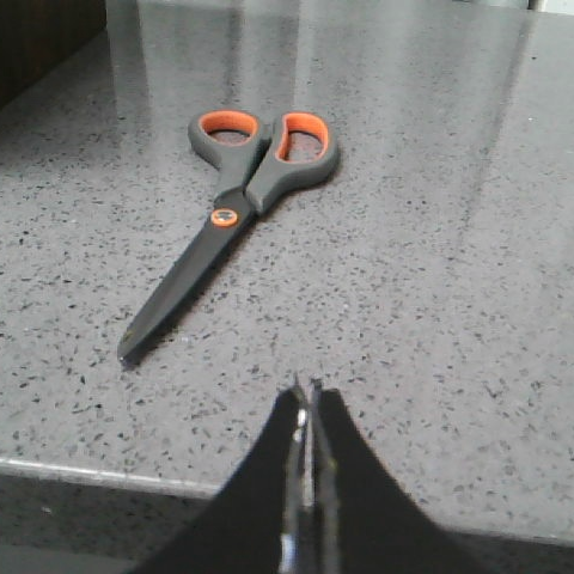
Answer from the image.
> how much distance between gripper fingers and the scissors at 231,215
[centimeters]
13.9 centimeters
